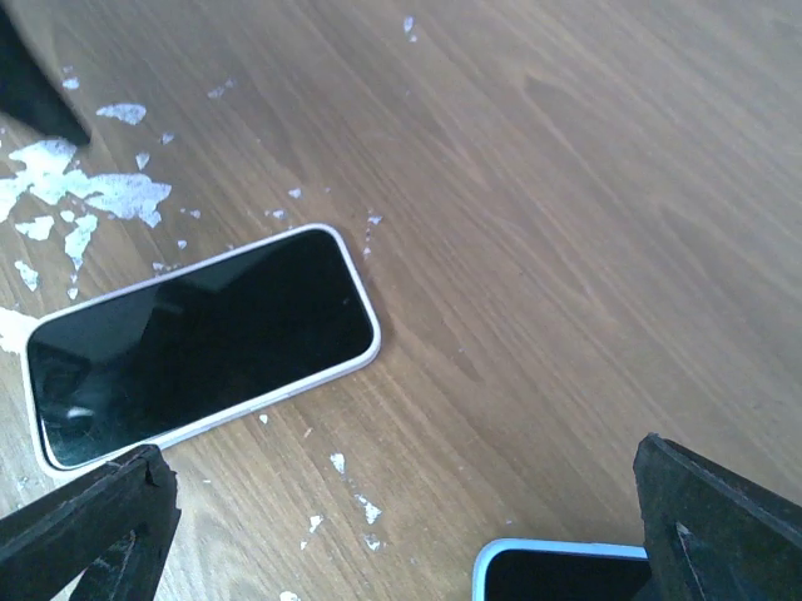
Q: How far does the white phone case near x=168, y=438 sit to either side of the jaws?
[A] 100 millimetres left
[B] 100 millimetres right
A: A
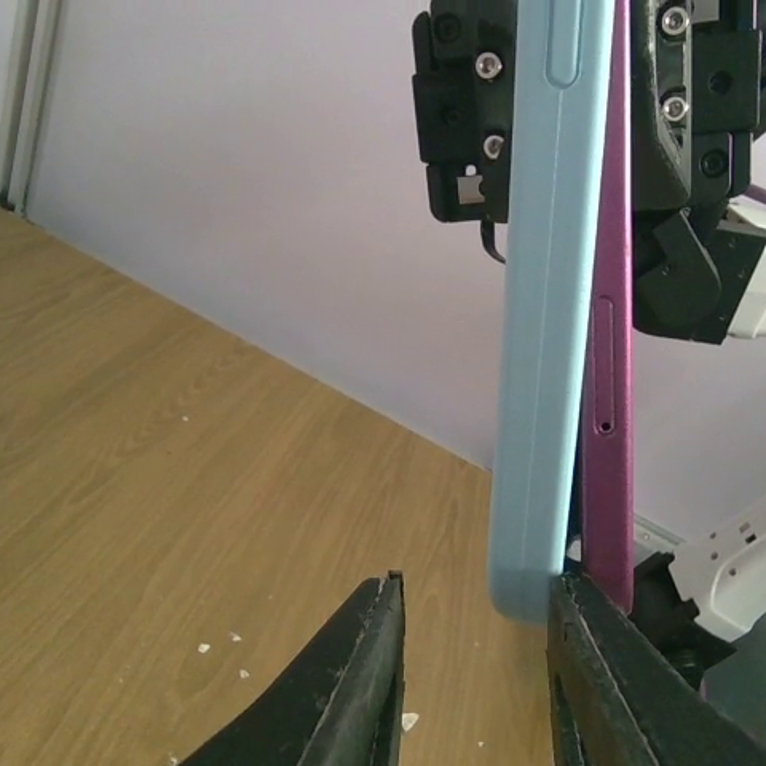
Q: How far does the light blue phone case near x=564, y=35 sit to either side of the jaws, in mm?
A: 11 millimetres right
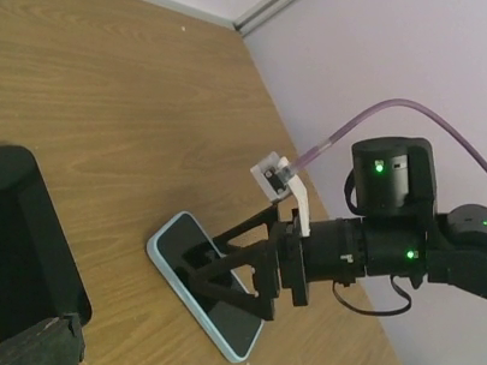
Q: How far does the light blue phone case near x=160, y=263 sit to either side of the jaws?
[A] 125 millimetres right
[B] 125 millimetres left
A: B
